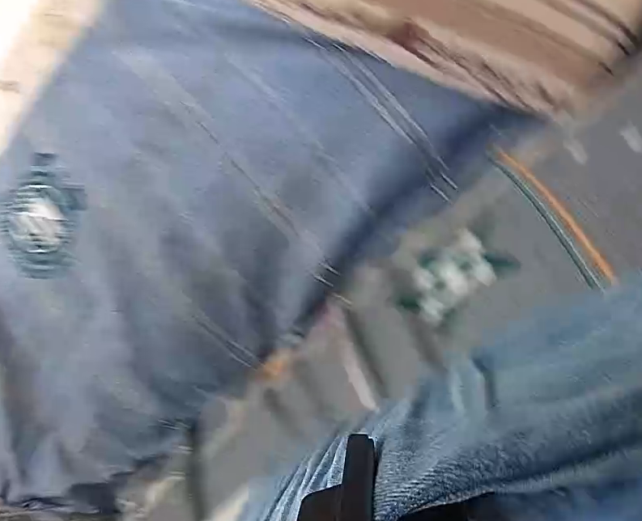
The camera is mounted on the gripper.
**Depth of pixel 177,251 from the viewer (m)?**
About 0.531 m.

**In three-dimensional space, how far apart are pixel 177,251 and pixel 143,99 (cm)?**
About 17.2 cm.

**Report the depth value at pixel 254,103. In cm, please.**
About 47.9 cm.

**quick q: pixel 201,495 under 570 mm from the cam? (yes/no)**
Yes.

